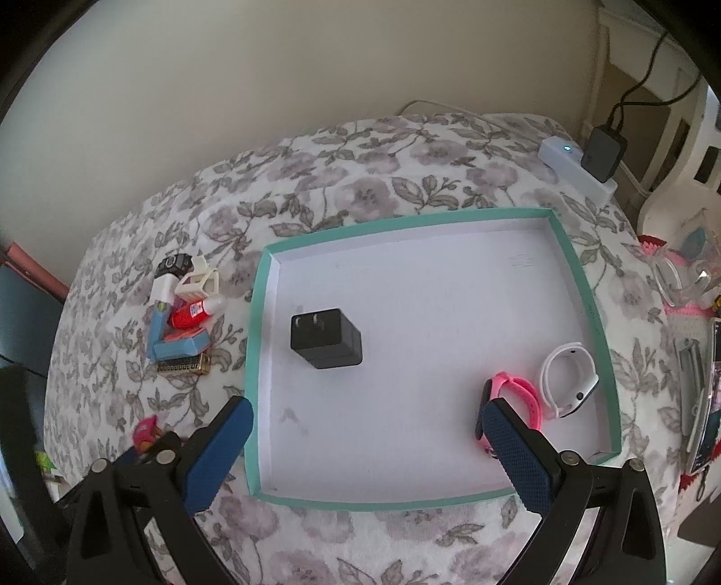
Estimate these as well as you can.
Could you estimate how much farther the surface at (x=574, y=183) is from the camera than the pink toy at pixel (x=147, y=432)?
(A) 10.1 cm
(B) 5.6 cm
(A)
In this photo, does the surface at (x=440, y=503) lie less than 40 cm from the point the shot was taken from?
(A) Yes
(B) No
(A)
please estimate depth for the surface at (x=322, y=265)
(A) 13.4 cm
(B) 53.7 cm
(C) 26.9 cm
(C)
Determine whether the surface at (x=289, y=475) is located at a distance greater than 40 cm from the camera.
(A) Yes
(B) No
(B)
